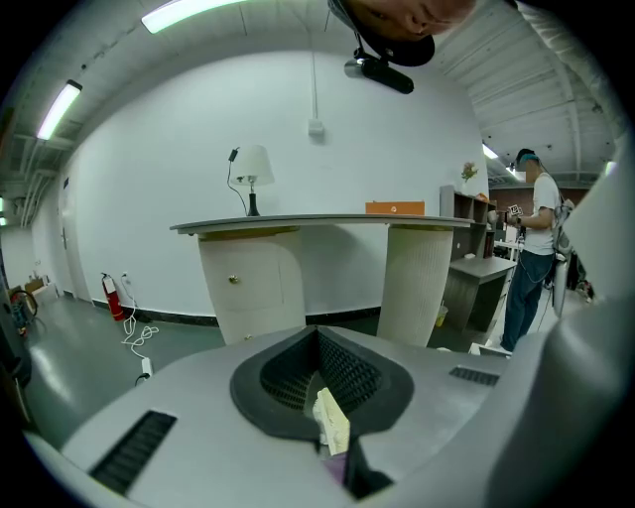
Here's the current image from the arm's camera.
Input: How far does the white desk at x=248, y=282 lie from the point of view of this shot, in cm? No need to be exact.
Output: 41 centimeters.
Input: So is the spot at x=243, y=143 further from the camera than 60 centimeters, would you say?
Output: Yes.
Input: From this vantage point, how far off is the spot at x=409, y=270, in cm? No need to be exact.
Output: 52 centimeters.
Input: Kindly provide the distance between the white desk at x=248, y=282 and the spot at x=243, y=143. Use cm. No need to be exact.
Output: 87 centimeters.
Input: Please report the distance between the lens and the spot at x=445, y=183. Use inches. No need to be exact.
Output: 36 inches.
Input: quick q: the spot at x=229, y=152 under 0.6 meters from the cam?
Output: No.
